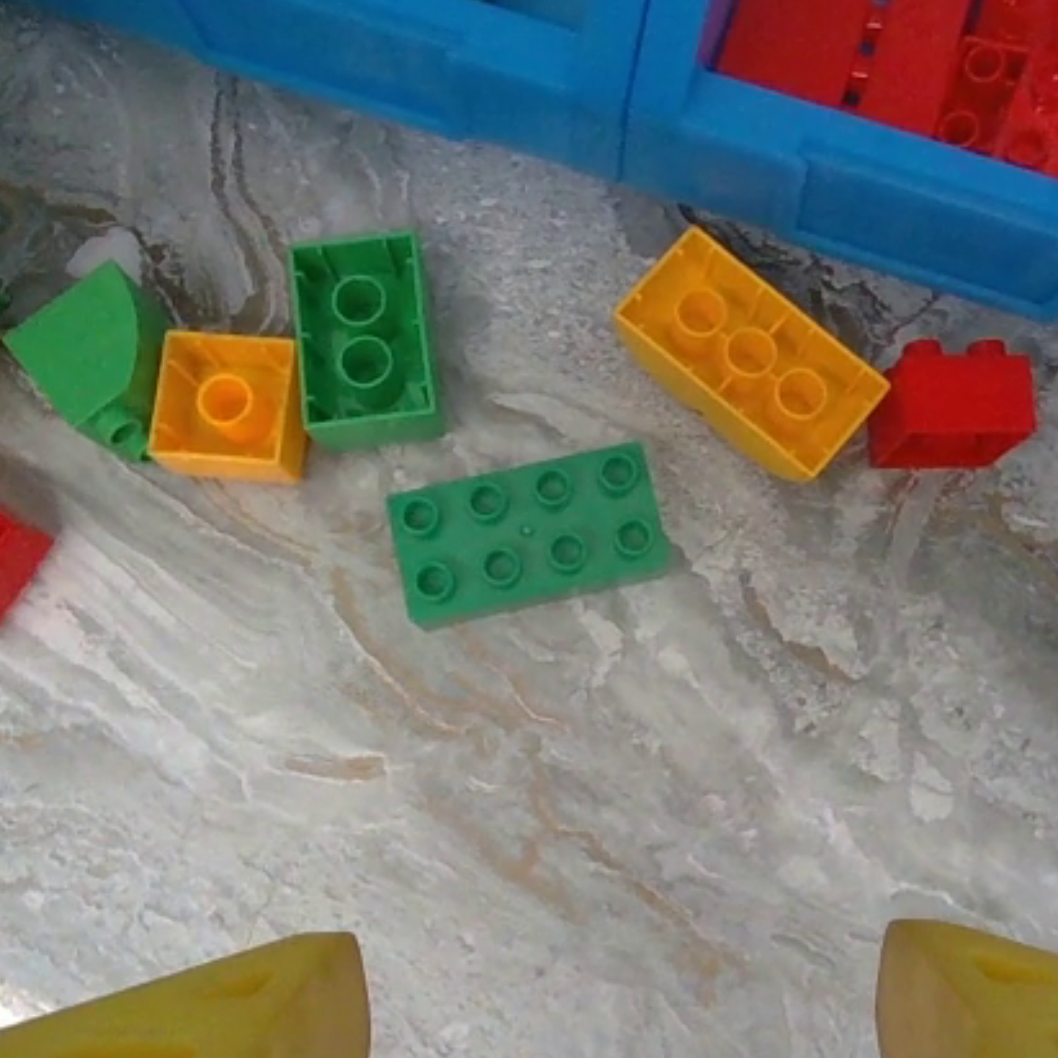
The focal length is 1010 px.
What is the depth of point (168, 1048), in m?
0.070
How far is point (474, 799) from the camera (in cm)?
25.0
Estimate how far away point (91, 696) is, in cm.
25.1
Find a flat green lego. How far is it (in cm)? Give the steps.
Pixel: (529, 531)
Edge pixels: (396, 564), (657, 505)
Size in the image = sqrt((657 - 396)**2 + (564 - 505)**2) = 268 px
Real size ~ 6.4 cm
Distance = focal length * real size / size in the image = 1010 * 6.4 / 268 = 24.1 cm
